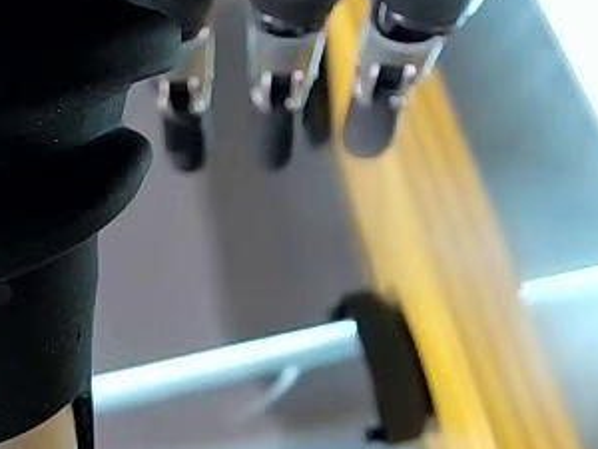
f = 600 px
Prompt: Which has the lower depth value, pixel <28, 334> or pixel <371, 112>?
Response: The closer one is pixel <28, 334>.

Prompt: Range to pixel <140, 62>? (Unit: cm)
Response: About 6.6 cm.

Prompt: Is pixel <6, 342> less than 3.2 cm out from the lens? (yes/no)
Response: no

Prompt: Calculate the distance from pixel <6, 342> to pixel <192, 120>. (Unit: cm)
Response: I get 11.7 cm.

